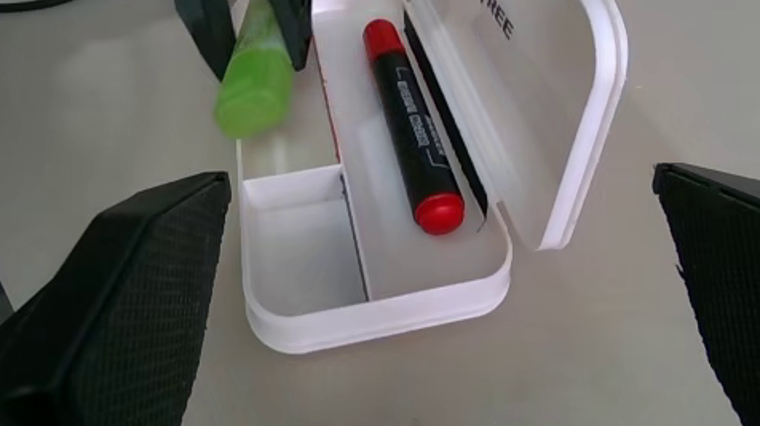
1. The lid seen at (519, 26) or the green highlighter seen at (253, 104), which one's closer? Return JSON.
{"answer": "lid"}
